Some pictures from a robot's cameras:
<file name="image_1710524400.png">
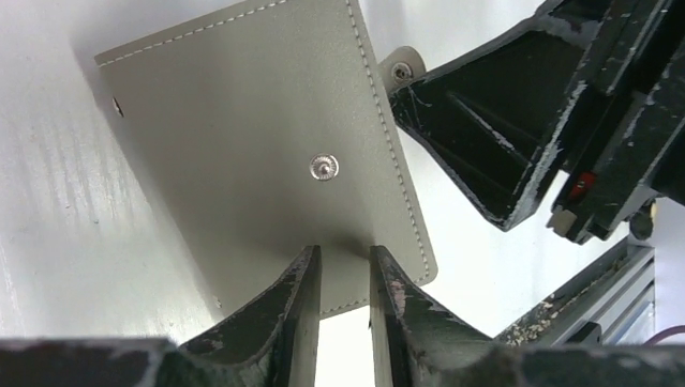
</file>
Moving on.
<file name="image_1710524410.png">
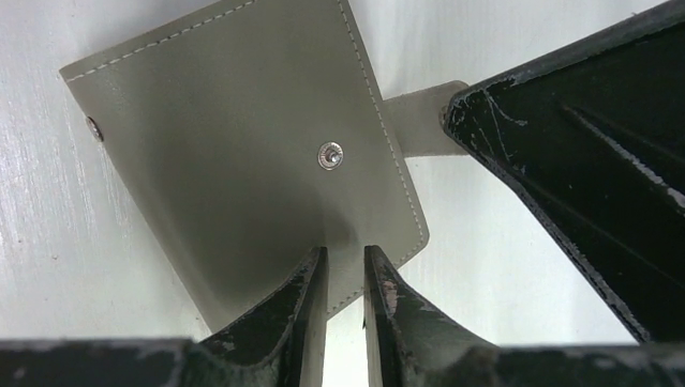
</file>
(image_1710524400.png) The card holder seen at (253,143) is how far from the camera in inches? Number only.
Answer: 5.8
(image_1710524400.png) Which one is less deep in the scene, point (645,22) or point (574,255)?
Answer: point (645,22)
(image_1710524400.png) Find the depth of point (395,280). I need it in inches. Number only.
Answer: 4.3
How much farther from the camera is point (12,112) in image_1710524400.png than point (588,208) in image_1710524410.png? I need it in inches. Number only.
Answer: 1.5
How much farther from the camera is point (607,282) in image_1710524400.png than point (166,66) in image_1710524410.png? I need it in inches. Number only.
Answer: 13.6
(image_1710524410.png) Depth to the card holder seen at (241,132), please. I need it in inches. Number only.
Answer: 5.1
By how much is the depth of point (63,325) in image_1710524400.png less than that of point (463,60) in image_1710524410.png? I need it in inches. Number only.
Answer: 1.6
